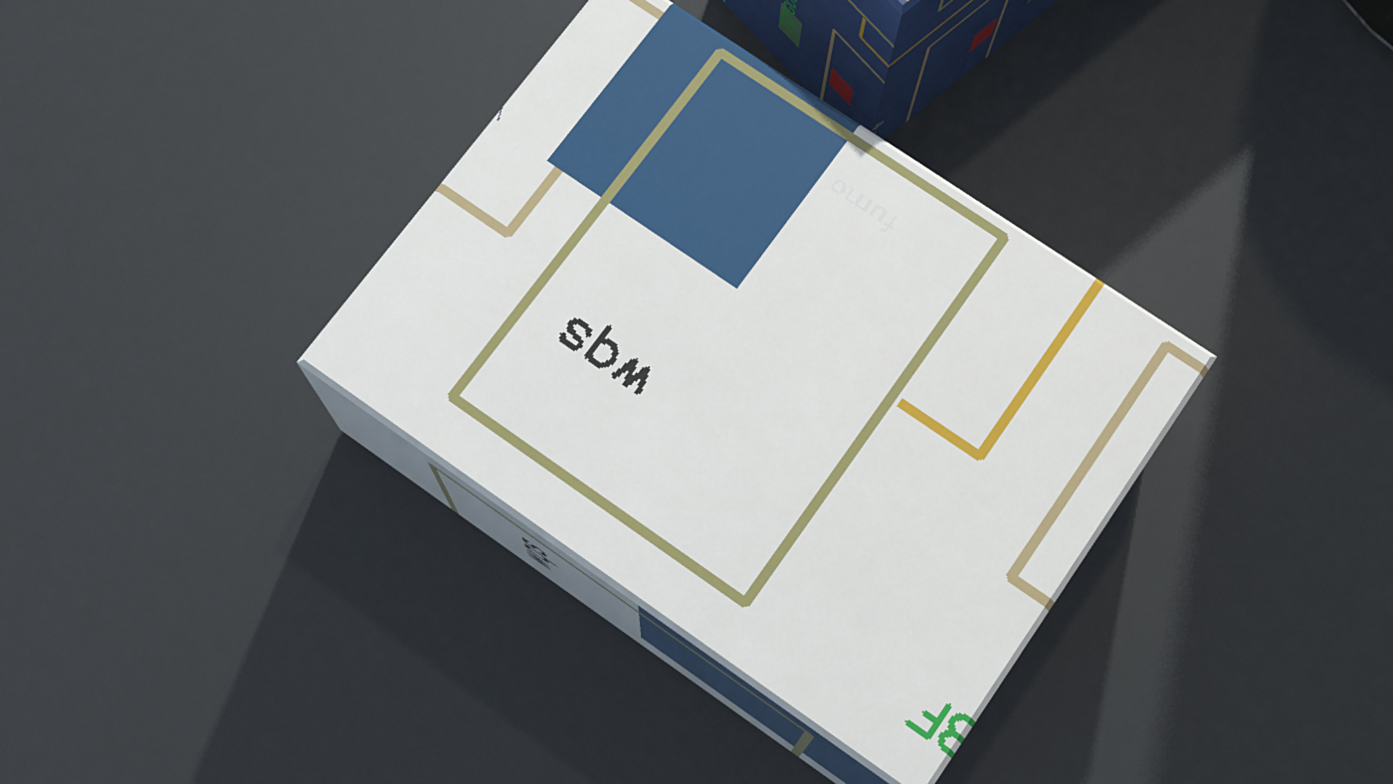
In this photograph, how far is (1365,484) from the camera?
0.953ft

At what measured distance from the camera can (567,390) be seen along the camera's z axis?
25.4cm

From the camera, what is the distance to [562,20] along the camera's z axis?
1.018 feet

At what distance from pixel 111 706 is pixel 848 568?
0.371 feet

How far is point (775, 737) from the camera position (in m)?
0.28

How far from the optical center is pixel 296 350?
294mm

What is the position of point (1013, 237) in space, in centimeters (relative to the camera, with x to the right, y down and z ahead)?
(4.4, -2.1, 26.1)

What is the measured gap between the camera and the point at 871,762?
0.24m

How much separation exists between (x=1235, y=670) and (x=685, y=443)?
0.310 feet

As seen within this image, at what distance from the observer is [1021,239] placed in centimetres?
26.1

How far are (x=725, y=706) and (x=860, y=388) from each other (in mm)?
56

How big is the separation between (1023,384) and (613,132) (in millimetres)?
67

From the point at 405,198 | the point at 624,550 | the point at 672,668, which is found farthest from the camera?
the point at 405,198

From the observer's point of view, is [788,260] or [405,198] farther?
[405,198]

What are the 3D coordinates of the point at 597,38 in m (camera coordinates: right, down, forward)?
(-0.014, -0.050, 0.269)

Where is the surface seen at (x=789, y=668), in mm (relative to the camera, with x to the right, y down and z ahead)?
(12, 36, 244)

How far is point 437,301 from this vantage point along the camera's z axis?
0.26m

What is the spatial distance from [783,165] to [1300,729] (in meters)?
0.11

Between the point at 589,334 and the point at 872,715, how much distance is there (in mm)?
63

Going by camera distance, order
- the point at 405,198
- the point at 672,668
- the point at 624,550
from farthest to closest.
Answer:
the point at 405,198
the point at 672,668
the point at 624,550

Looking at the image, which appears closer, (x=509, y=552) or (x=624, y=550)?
(x=624, y=550)

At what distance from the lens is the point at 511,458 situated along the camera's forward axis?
9.90 inches

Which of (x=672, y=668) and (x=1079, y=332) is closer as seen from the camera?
(x=1079, y=332)
